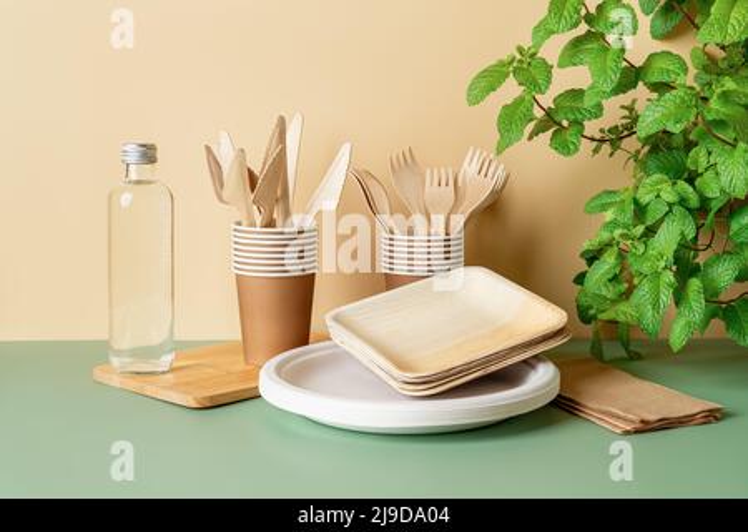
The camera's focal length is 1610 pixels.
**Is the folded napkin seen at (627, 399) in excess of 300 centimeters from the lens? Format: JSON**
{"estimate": false}

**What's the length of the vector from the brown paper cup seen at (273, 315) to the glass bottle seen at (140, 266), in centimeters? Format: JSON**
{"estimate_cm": 13}

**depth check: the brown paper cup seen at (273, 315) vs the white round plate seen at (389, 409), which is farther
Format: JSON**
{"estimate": "brown paper cup"}

